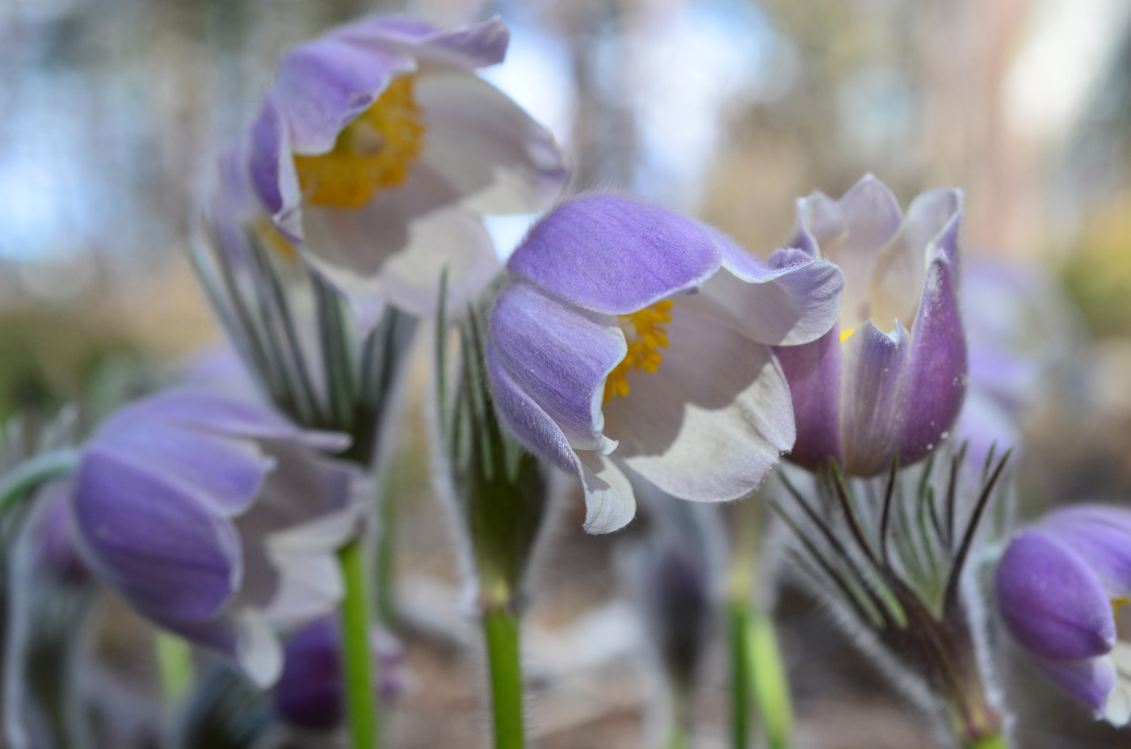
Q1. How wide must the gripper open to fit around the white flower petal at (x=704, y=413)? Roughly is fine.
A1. About 22 millimeters.

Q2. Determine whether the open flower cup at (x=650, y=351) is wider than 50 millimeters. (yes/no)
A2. No.

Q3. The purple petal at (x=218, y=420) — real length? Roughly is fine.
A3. About 37 millimeters.

